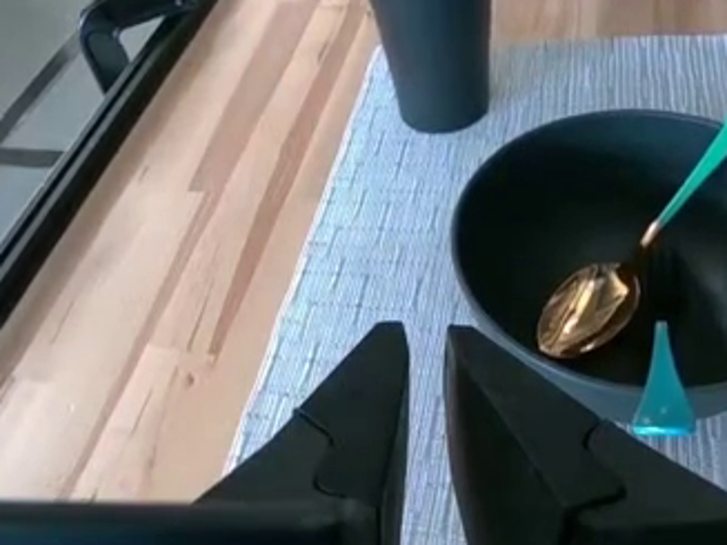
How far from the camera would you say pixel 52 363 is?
16.58 inches

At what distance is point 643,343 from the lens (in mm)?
337

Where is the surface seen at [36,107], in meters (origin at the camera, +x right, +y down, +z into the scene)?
(-1.024, -0.516, 2.236)

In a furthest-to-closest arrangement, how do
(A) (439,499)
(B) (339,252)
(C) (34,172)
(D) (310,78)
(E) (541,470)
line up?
(C) (34,172) > (D) (310,78) > (B) (339,252) > (A) (439,499) > (E) (541,470)

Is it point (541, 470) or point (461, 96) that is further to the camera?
point (461, 96)

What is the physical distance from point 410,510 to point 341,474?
10.85 inches

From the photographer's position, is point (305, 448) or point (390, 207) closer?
point (305, 448)

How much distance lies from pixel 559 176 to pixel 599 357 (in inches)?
3.53

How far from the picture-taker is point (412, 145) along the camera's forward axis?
47.8 cm

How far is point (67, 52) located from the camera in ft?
7.997

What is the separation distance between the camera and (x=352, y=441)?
6.9cm

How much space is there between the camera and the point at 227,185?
0.491 meters

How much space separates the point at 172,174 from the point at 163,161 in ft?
0.063

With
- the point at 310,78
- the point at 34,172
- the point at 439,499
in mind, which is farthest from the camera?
the point at 34,172

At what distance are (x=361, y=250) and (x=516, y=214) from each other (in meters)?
0.109

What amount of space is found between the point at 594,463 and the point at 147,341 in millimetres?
381

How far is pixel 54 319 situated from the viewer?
443 mm

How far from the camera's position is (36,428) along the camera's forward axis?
0.394m

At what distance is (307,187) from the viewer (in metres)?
0.474

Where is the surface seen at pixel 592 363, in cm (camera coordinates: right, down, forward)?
(10.8, 4.3, 34.0)

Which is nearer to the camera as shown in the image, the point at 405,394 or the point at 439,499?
the point at 405,394

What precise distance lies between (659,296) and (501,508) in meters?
0.292

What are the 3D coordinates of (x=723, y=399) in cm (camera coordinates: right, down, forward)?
(12.8, 4.5, 25.6)
